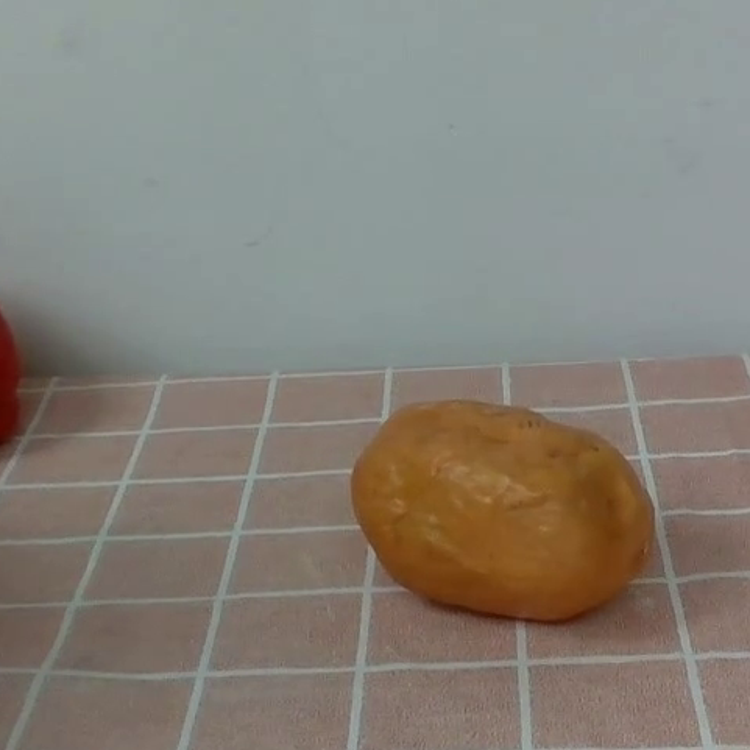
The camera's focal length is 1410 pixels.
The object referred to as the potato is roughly 8.9 cm long.
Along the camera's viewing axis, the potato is 39.0 cm out.
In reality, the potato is 6.0 cm wide.
